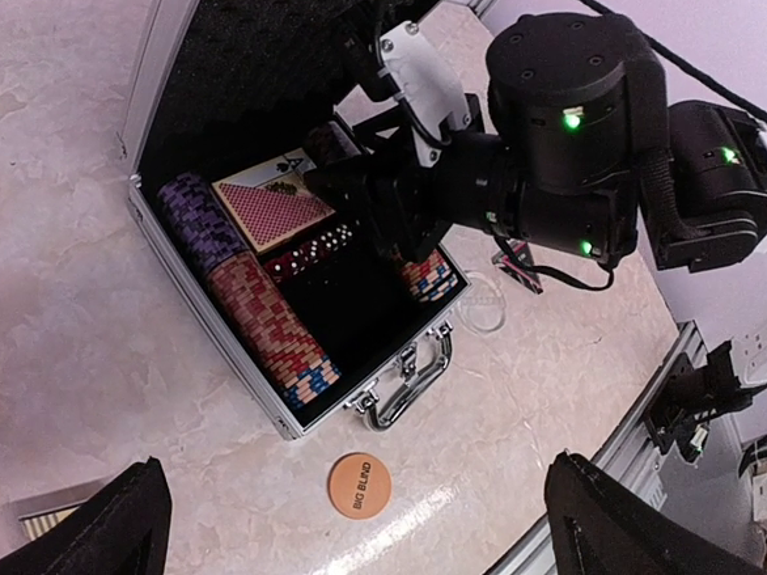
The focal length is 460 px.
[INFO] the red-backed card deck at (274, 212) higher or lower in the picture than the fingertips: higher
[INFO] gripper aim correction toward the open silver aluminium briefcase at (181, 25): 7 centimetres left, 10 centimetres up
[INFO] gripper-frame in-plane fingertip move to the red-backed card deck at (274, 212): 6 centimetres left, 3 centimetres down
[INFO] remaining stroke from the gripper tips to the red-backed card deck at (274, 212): 26 centimetres
